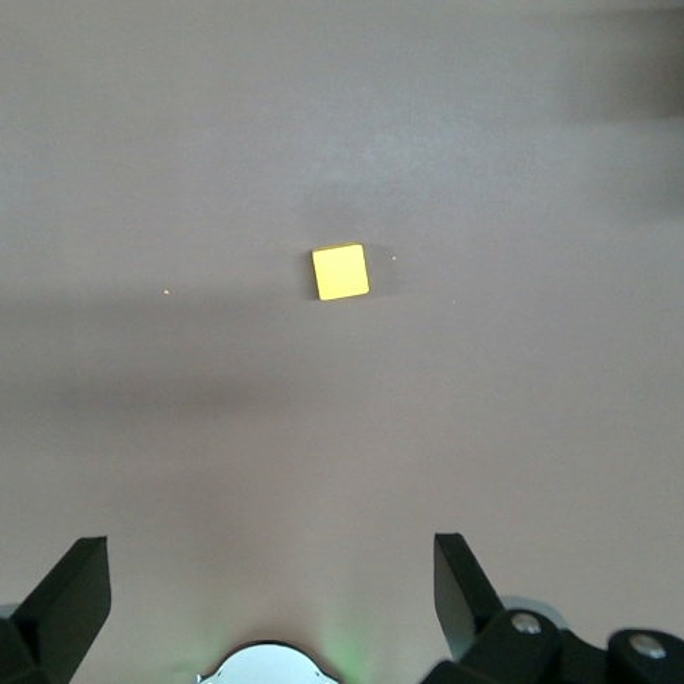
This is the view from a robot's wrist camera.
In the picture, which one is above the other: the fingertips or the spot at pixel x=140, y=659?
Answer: The fingertips appear above the spot at pixel x=140, y=659 in the picture.
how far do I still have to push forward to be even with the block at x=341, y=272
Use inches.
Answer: About 15.7 inches along the axis.
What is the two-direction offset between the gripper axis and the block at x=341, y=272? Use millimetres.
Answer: Move the gripper 47 millimetres right and 85 millimetres up.
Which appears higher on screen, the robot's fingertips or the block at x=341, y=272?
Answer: In the photo, the block at x=341, y=272 appears higher than the robot's fingertips.
